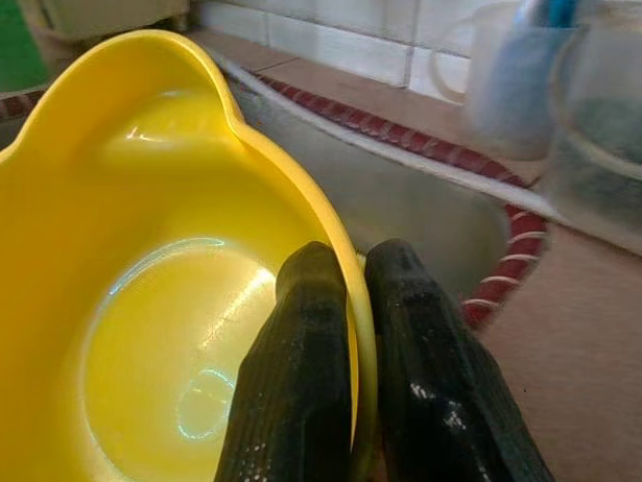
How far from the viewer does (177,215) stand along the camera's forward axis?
144mm

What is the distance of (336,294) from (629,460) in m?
0.125

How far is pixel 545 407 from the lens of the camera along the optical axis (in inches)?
5.66

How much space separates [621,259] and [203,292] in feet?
0.628

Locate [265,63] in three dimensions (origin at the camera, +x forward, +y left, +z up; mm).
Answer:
(432, 57, 184)

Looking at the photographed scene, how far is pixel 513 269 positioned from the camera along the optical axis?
19.5cm

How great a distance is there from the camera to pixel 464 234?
0.257 metres

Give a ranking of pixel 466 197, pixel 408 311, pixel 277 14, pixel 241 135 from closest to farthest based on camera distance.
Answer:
pixel 408 311 < pixel 241 135 < pixel 466 197 < pixel 277 14

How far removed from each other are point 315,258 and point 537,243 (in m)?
0.167

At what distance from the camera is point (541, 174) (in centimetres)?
24.9

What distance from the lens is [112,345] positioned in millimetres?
141

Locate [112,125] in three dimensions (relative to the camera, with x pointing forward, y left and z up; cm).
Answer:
(12.7, 6.3, 3.5)

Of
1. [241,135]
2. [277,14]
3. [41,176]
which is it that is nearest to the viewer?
[241,135]

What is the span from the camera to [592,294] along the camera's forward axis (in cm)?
18.2

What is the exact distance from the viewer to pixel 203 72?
0.102 meters

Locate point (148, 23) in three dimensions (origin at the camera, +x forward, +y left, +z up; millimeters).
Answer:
(468, 193, 244)

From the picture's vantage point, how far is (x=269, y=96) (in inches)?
14.46

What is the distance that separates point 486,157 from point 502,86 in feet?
0.146

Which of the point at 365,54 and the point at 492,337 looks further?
the point at 365,54

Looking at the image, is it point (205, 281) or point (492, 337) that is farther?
point (492, 337)

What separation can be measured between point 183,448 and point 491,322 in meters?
0.123

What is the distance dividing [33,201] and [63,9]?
0.385 metres
